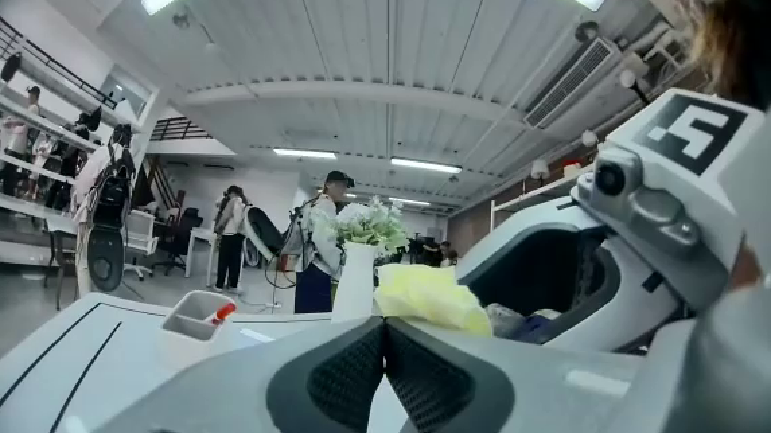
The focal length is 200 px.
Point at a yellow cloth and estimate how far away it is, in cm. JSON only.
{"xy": [424, 292], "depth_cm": 8.6}
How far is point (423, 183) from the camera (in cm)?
493.7
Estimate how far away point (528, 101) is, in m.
2.037
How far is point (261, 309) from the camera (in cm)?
229.0
